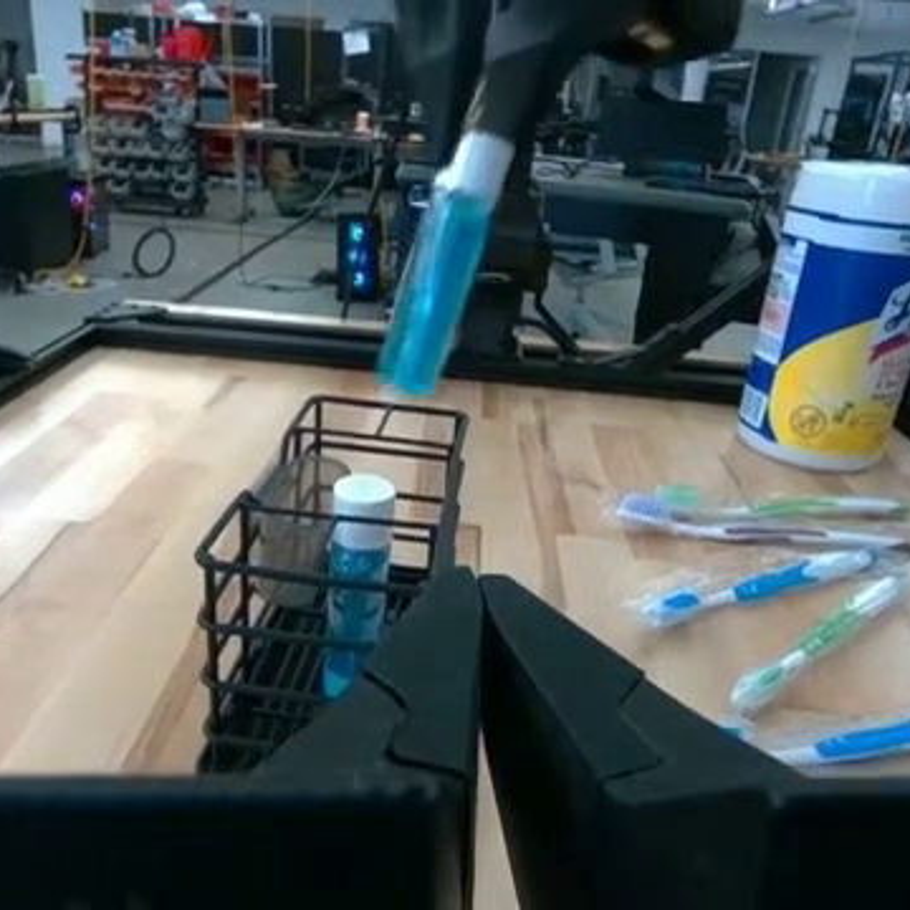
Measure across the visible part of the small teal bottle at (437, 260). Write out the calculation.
Actual span ~ 2.2 cm
Edge pixels: (413, 252), (473, 273)
Apparent span = sqrt((473 - 413)**2 + (273 - 252)**2) = 64 px
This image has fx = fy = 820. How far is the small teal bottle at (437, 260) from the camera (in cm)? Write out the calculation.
Distance from the camera = focal length * actual span / apparent span = 820 * 2.2 / 64 = 28.2 cm
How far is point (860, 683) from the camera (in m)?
0.394
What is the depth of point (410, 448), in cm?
59.0
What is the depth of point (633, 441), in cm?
64.3
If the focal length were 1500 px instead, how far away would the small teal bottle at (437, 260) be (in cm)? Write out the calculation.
Distance from the camera = focal length * actual span / apparent span = 1500 * 2.2 / 64 = 51.6 cm
